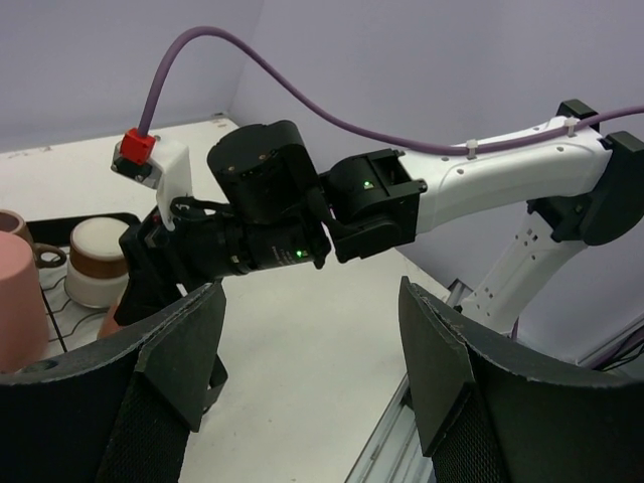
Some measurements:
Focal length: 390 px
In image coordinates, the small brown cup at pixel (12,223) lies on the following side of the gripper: left.
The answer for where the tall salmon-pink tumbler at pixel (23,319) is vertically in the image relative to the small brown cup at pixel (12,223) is down.
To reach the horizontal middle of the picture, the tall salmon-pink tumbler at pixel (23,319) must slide right.
